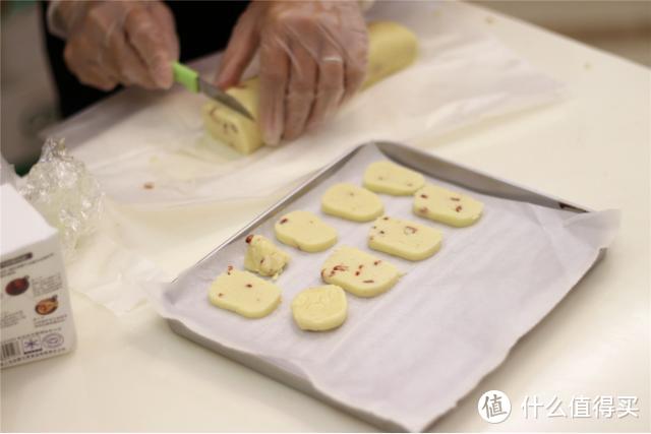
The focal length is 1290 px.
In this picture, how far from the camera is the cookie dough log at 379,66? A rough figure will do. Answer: Approximately 121 centimeters.
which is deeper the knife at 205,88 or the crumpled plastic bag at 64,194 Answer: The knife sits farther back.
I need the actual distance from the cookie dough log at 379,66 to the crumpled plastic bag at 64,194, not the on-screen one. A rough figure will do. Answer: Best guess: 35 centimeters.
